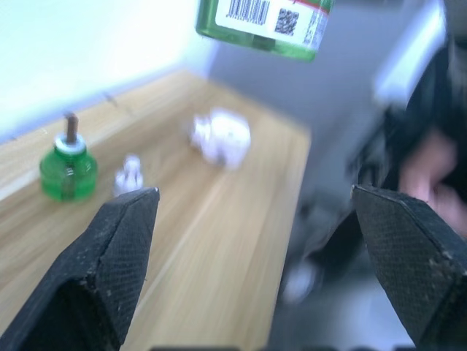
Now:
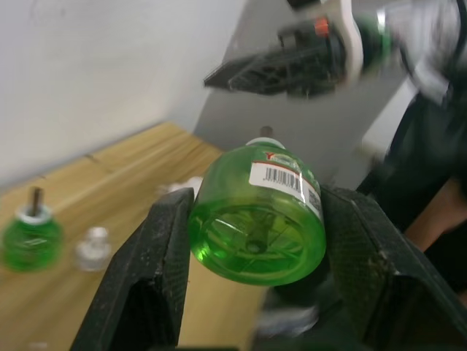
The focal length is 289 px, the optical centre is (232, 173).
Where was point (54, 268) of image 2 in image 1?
[92, 199]
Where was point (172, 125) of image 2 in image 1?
[187, 72]
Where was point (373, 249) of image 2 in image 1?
on the gripper
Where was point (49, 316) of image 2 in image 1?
hidden
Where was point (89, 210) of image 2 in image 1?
[117, 149]
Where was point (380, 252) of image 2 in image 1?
on the gripper
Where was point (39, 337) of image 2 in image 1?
hidden
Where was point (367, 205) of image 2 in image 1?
on the gripper
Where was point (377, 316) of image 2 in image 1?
on the gripper
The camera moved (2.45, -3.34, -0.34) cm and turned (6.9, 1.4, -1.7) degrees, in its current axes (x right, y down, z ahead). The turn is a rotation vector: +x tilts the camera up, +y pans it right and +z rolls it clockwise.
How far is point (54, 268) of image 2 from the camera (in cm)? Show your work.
Match in image 1: (92, 199)
Lens distortion: small
With the camera's turn undone = (92, 199) rotated by (-6.9, -1.4, 1.7) degrees = (79, 231)
Parallax in y = 231 - 268 = -37 px
Pixels from centre = 231 - 173 = 58 px
Depth = (focal length * move down - pixels from centre * move ahead) / parallax = (289 * (-3.34) - 58 * (-0.34)) / (-37) = (-965.26 - (-19.72)) / (-37) = -945.54 / (-37) = 25.6 cm
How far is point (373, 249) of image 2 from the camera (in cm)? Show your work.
Match in image 1: it moves with the camera, so can't triangulate
Depth by eye ≈ 6.3 cm
